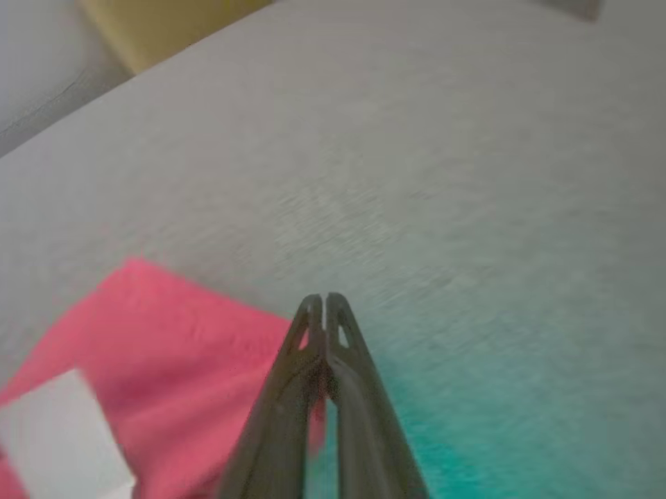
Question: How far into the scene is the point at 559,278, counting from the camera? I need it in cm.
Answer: Roughly 12.1 cm from the viewpoint.

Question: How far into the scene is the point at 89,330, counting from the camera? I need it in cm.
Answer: Roughly 13.6 cm from the viewpoint.

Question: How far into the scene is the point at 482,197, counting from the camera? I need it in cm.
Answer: Roughly 14.3 cm from the viewpoint.

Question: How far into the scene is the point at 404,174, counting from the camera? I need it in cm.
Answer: Roughly 15.6 cm from the viewpoint.

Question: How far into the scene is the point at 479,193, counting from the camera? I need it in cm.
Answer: Roughly 14.5 cm from the viewpoint.

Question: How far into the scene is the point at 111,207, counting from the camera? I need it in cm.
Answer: Roughly 18.0 cm from the viewpoint.

